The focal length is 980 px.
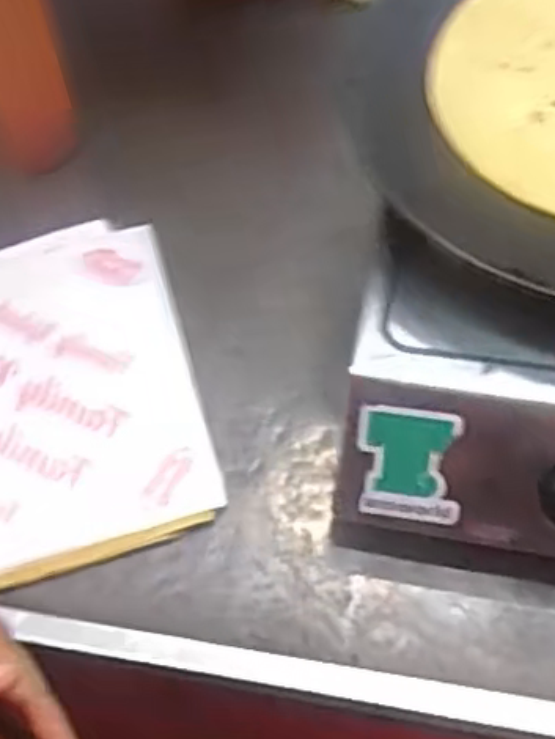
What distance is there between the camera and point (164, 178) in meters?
0.809

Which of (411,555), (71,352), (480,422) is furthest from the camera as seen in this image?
(71,352)

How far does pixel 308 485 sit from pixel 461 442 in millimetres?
126

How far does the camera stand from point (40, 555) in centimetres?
61.0

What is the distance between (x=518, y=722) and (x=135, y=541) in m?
0.254

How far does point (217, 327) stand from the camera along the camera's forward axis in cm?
71.8

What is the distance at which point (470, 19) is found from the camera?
0.645 metres

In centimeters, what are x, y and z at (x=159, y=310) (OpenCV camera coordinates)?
(-8.5, -4.1, 71.6)

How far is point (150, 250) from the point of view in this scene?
750 millimetres

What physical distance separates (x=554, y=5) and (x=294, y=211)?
0.735 feet

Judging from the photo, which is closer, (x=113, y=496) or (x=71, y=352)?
(x=113, y=496)

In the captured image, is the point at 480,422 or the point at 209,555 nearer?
the point at 480,422

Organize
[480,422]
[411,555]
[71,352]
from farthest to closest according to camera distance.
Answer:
[71,352] → [411,555] → [480,422]

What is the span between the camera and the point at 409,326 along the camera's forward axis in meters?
0.574

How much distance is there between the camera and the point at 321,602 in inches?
23.50

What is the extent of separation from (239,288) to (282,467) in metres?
0.154

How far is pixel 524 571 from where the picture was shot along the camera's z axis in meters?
0.603

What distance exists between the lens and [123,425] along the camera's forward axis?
2.160 ft

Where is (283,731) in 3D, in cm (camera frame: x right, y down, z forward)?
(0.5, 28.8, 75.6)

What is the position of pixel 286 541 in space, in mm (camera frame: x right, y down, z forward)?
(6, 111, 625)

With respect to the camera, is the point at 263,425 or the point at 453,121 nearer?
the point at 453,121

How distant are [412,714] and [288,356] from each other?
0.872 feet

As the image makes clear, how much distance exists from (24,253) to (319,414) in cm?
26.6
